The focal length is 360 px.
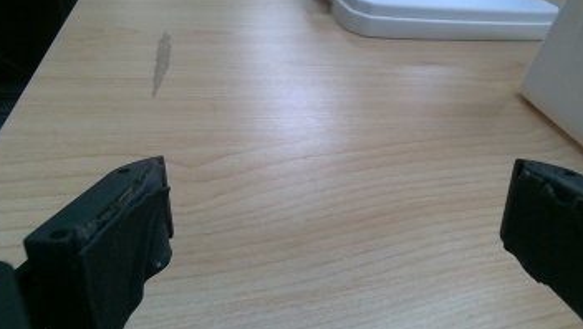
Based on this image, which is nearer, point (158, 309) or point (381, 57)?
point (158, 309)

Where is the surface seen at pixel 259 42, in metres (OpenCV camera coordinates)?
(-0.025, -0.096, 0.281)

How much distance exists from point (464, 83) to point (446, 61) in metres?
0.04

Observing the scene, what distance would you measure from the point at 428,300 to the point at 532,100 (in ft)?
0.64

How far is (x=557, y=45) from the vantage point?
228 millimetres

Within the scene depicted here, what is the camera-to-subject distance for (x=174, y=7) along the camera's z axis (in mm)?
316

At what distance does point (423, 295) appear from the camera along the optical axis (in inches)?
5.18

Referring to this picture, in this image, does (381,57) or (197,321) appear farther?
(381,57)

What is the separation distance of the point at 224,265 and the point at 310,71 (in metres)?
0.16

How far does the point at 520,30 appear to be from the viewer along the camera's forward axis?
1.137 feet

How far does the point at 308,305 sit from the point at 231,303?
2.7cm

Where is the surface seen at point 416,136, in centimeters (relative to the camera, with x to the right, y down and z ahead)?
(7.3, -1.7, 20.9)

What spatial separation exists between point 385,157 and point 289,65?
10.9 cm

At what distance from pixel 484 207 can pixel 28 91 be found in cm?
24.7

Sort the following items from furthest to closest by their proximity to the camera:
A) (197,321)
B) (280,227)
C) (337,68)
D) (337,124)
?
(337,68) → (337,124) → (280,227) → (197,321)

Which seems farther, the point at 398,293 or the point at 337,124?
the point at 337,124

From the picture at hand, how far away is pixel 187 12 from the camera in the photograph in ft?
1.02

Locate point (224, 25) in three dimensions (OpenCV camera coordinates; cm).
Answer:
(-5.5, -11.5, 29.9)

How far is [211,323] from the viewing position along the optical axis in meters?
0.12

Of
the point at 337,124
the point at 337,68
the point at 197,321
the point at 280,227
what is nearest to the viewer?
the point at 197,321

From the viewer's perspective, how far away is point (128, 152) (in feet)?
0.56

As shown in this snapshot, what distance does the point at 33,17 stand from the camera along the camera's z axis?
1023 millimetres

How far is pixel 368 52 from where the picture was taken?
0.29 metres
